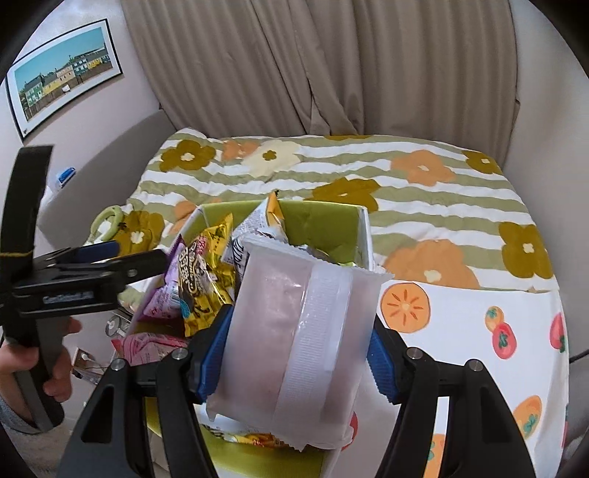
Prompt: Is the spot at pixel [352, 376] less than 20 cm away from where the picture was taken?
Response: yes

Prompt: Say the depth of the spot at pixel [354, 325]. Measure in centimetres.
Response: 9.1 cm

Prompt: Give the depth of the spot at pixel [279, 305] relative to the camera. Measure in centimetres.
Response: 9.3 cm

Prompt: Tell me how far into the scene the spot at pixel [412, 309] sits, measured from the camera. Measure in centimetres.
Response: 29.6 cm

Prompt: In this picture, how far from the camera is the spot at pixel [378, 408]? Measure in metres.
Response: 0.220 m

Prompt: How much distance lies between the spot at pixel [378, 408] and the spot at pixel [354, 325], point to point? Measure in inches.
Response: 8.9 in

